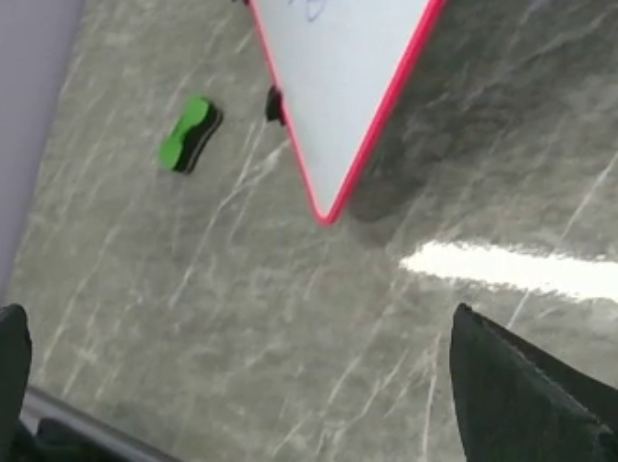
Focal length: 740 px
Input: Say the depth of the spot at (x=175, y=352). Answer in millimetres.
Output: Maybe 645 millimeters.
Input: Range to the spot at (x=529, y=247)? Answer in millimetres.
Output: Estimated at 462 millimeters.
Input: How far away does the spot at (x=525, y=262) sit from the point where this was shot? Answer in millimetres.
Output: The spot at (x=525, y=262) sits about 461 millimeters away.
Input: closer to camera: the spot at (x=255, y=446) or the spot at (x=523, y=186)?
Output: Closer: the spot at (x=523, y=186)
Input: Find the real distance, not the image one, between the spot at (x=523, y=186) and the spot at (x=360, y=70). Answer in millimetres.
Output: The distance is about 128 millimeters.
